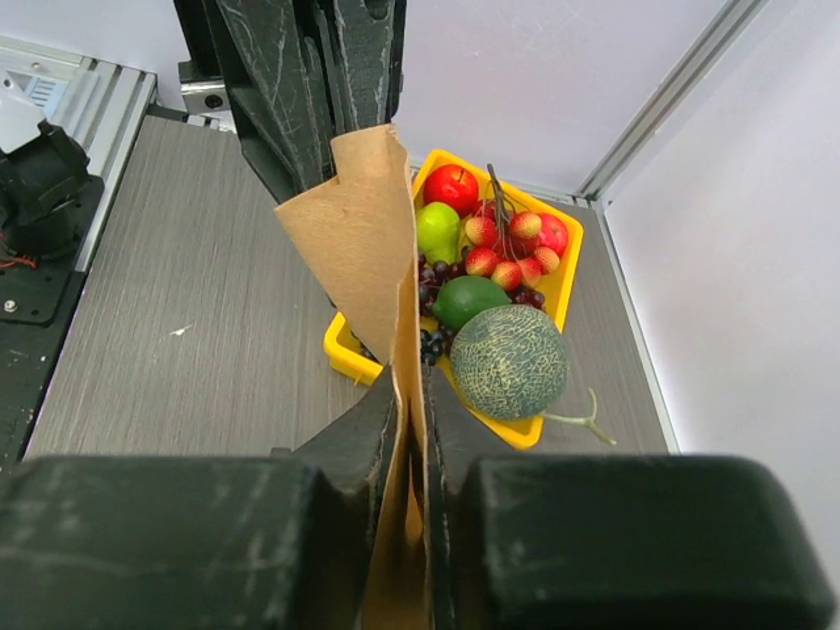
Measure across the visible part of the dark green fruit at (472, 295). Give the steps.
Actual size ≈ 7.6 cm
Edges: (435, 315), (495, 284)
Size in pixels = √((495 − 435)² + (315 − 284)²) = 68 px
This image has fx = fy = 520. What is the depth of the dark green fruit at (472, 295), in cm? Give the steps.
Distance from the camera = focal length × actual size / size in pixels = 520 × 7.6 / 68 = 58.1 cm
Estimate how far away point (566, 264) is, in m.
0.691
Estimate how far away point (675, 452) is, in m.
0.665
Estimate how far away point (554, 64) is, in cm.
72.6
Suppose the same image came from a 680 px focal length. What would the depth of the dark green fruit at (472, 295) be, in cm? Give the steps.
Distance from the camera = focal length × actual size / size in pixels = 680 × 7.6 / 68 = 76.0 cm
